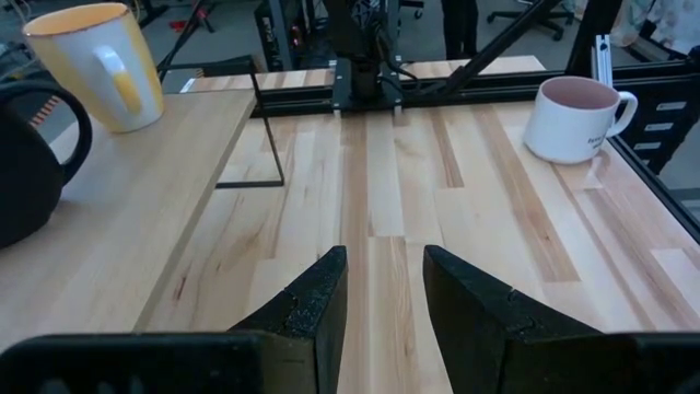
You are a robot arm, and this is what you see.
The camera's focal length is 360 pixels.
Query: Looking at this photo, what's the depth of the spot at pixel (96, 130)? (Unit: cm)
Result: 37.0 centimetres
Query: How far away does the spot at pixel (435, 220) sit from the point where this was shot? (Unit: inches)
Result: 17.4 inches
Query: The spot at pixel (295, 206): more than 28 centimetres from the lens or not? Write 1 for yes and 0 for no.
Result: 1
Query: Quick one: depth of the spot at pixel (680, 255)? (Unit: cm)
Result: 37.7 centimetres
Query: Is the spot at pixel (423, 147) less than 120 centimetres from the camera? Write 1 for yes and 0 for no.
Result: 1
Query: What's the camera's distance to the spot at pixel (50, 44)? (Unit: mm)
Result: 282 millimetres
